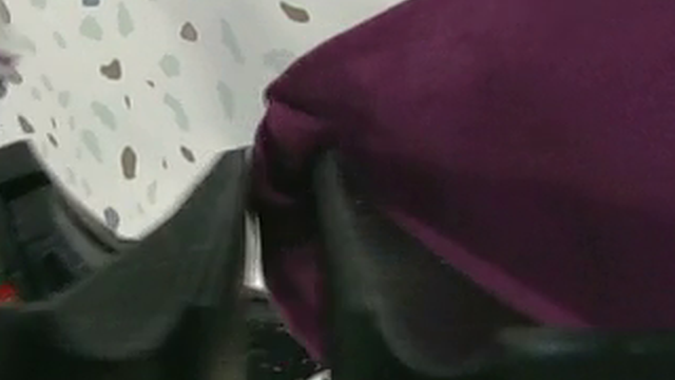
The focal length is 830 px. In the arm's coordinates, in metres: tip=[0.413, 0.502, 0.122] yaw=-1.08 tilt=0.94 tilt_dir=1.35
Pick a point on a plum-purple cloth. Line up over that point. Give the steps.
Plum-purple cloth: at (667, 119)
Spot straight below the gripper: (566, 54)
Offset right in the image ≈ 0.039 m
Offset up in the image ≈ 0.002 m
Image right, in the arm's axes = (cos(yaw), sin(yaw)) = (cos(-1.08), sin(-1.08)) = (0.471, -0.882)
Image up, in the arm's axes = (-sin(yaw), cos(yaw)) = (0.882, 0.471)
Move = offset right · image right + offset up · image up = 0.039 · (0.471, -0.882) + 0.002 · (0.882, 0.471) = (0.020, -0.033) m
Goal = tip + move = (0.413, 0.502) + (0.020, -0.033) = (0.433, 0.469) m
Distance to move = √(0.020² + (-0.033)²) = 0.039 m
Already lined up (within 0.02 m)? 0.039 ≥ 0.02, so no
